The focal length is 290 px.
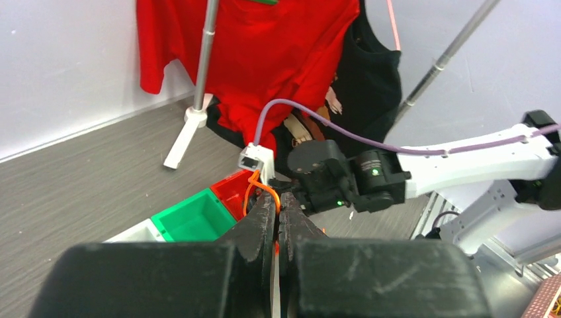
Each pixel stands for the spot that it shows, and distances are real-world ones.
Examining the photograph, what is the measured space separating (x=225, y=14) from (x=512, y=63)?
25.62 inches

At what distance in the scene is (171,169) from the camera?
64.8 centimetres

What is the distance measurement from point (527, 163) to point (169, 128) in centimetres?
70.1

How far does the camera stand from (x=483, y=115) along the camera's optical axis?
28.75 inches

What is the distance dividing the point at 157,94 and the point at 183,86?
0.433ft

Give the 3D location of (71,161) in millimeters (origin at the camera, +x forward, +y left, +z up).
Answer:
(581, 428, -2)

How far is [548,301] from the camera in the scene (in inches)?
26.55

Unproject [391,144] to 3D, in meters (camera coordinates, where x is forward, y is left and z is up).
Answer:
(0.928, -0.361, 0.054)

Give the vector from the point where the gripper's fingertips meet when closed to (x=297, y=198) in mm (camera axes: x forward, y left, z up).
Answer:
(282, -28, -39)

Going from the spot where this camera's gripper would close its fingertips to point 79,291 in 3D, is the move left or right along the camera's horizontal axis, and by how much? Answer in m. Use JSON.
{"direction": "left", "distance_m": 0.020}

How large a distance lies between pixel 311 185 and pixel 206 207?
0.258 metres

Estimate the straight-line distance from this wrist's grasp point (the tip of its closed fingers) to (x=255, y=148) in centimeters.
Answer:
30.1

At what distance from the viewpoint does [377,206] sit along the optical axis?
0.389m

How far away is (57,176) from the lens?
554 millimetres

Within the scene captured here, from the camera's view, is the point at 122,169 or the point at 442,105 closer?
the point at 122,169

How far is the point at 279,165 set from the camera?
0.739 meters

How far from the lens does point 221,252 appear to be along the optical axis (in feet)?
0.119

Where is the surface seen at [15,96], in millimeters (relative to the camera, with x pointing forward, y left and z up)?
(498, 465, 113)

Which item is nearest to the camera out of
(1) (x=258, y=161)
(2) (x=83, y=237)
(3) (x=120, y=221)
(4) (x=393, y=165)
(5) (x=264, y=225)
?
(5) (x=264, y=225)

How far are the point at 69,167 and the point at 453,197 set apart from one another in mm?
1020

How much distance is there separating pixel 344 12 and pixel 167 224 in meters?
0.529

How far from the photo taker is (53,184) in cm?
54.2

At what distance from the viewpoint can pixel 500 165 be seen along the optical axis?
1.199ft

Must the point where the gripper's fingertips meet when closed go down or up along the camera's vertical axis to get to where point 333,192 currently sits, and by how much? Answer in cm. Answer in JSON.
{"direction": "down", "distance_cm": 2.7}

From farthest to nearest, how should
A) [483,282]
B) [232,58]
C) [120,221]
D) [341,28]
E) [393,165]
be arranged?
[483,282] → [232,58] → [341,28] → [120,221] → [393,165]

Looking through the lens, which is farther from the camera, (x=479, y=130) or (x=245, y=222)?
(x=479, y=130)

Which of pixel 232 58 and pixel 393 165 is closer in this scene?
pixel 393 165
